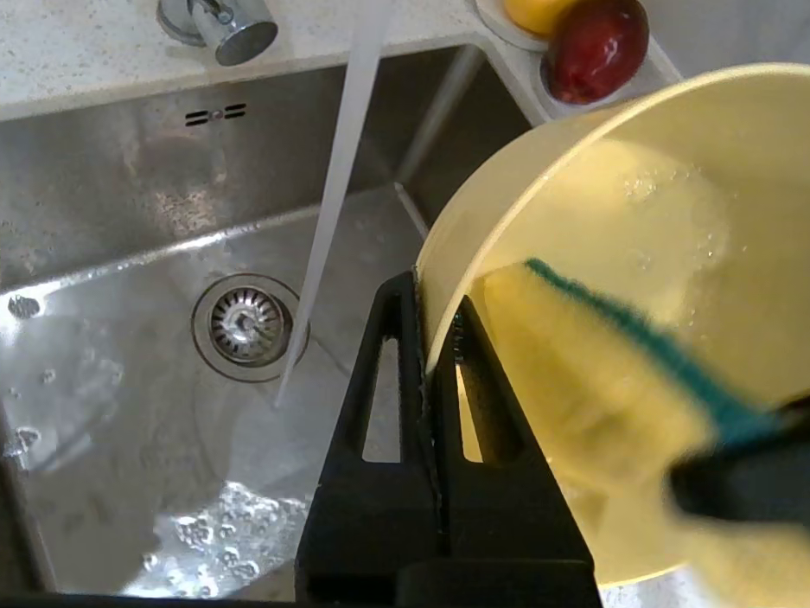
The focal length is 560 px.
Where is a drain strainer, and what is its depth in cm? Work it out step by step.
Position in the image: (243, 308)
Edges: (229, 377), (254, 274)
Span in pixels = √((254 − 229)² + (377 − 274)²) = 106 px
Physical span ≈ 11.1 cm
Distance = focal length × physical span / span in pixels = 560 × 11.1 / 106 = 58.6 cm
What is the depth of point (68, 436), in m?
0.495
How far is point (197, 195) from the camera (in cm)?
51.4
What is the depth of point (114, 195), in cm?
46.0
